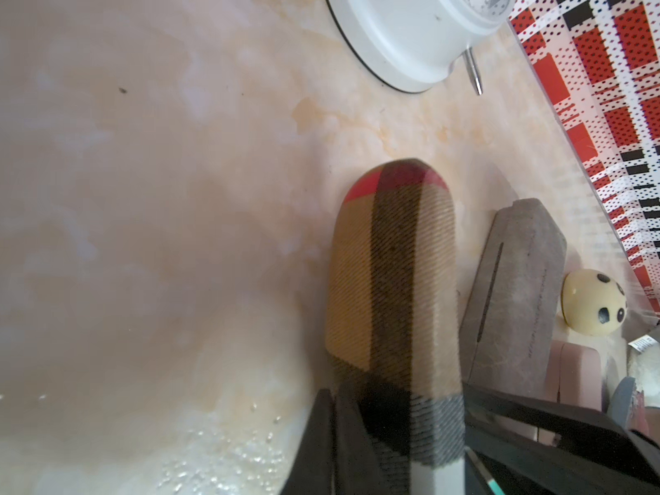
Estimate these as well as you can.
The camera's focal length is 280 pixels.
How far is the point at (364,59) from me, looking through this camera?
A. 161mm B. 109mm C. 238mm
A
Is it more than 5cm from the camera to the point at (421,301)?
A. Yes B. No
A
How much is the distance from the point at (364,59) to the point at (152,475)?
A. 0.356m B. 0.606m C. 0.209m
C
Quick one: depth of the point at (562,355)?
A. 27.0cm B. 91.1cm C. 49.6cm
A
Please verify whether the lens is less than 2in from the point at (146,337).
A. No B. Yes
A
